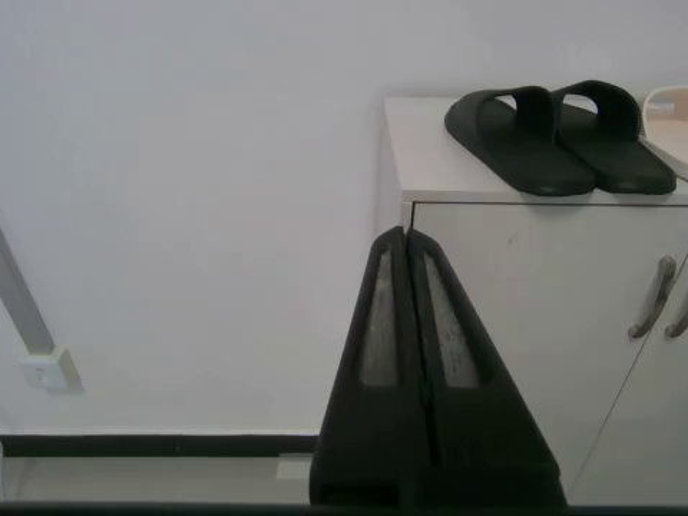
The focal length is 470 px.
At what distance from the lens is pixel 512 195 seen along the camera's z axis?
33.1 centimetres

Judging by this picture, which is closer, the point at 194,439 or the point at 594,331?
the point at 594,331

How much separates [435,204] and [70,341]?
2.301ft

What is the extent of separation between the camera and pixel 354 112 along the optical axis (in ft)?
1.888

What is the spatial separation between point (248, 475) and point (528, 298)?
28.82 inches

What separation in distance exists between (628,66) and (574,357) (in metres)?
0.375

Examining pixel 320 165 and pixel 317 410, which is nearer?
pixel 320 165

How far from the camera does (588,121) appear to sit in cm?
42.6

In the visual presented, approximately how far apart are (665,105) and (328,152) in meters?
0.373

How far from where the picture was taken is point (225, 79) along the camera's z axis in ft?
1.834

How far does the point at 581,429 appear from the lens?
500 mm

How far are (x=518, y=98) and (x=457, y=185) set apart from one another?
0.468 ft

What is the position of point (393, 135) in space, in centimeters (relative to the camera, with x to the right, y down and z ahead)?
(4.6, -11.3, 42.8)

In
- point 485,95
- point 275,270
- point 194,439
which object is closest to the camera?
point 485,95

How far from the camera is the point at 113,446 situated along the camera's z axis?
2.979ft

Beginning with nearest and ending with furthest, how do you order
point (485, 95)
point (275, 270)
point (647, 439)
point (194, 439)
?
1. point (485, 95)
2. point (647, 439)
3. point (275, 270)
4. point (194, 439)

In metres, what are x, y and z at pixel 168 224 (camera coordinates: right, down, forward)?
(-0.244, -0.047, 0.657)

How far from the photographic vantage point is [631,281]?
381 millimetres

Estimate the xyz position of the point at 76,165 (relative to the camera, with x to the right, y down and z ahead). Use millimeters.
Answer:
(-345, -120, 613)

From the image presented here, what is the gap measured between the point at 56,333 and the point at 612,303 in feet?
2.612

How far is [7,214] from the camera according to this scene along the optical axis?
2.137ft

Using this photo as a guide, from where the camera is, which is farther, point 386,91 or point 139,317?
point 139,317

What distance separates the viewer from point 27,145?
0.601 meters
